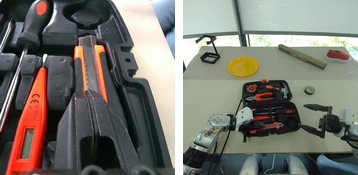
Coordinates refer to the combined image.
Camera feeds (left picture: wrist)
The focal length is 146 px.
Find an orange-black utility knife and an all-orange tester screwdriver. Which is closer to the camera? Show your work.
Orange-black utility knife: pixel (89, 68), depth ≈ 12.9 cm
All-orange tester screwdriver: pixel (31, 119), depth ≈ 9.5 cm
Comparison: 9.5 < 12.9
Answer: all-orange tester screwdriver
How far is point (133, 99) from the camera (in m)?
0.107
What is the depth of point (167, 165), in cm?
7.9
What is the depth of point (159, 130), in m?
0.090
